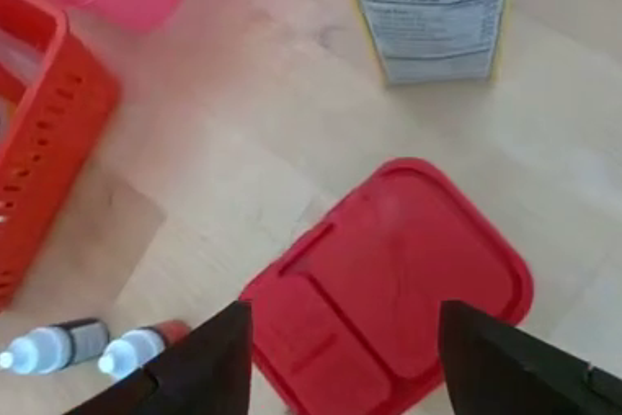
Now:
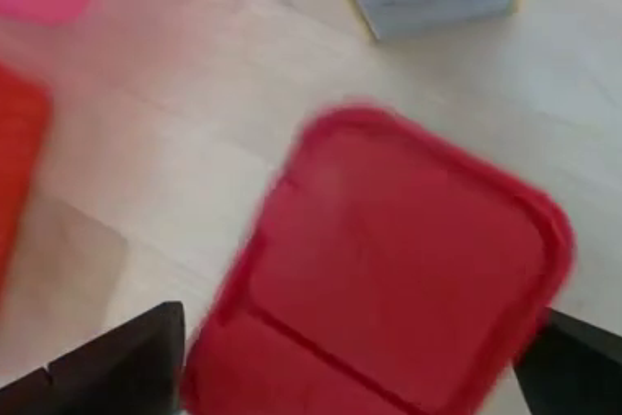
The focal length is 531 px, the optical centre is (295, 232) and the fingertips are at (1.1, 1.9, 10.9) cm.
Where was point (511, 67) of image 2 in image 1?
[487, 120]
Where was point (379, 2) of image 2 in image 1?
[395, 57]
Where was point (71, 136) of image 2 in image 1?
[132, 123]
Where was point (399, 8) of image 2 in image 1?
[409, 64]
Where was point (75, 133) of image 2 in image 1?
[136, 121]
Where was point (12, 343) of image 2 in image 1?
[47, 287]
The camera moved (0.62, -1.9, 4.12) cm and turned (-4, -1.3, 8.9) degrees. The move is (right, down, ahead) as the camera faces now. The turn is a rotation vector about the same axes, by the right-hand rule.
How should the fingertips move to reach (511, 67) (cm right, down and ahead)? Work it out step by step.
Match in image 1: (487, 120)
Lens distortion: small
With the camera's turn undone = (487, 120) rotated by (4, 1.3, -8.9) degrees = (481, 49)
Parallax in x = 481 - 511 = -30 px
Pixels from centre = 481 - 295 = 186 px
Depth = (focal length * move right - pixels from centre * move ahead) / parallax = (531 * 0.62 - 186 * 4.12) / (-30) = (329.22 - 766.32) / (-30) = -437.1 / (-30) = 14.6 cm
Right of the camera = (x - centre x) * depth / focal length = (511 - 295) * 14.6 / 531 = 5.9 cm
Down from the camera = (y - centre y) * depth / focal length = (67 - 232) * 14.6 / 531 = -4.5 cm
From the fingertips = (right, down, depth) - fingertips = (5.9, -4.5, 14.6) - (1.1, 1.9, 10.9) = (4.8, -6.4, 3.7) cm
Between the fingers? no
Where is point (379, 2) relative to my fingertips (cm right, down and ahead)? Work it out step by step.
Match in image 1: (395, 57)
Lens distortion: small
With the camera's turn undone = (395, 57) rotated by (4, 1.3, -8.9) degrees = (378, -1)
Parallax in y = -1 - 2 = -3 px, too small to triangulate
Depth by eye: about 12.4 cm
Right of the camera = (x - centre x) * depth / focal length = (379 - 295) * 12.4 / 531 = 2.0 cm
Down from the camera = (y - centre y) * depth / focal length = (2 - 232) * 12.4 / 531 = -5.4 cm
From the fingertips = (right, down, depth) - fingertips = (2.0, -5.4, 12.4) - (1.1, 1.9, 10.9) = (0.9, -7.3, 1.5) cm
Between the fingers? no
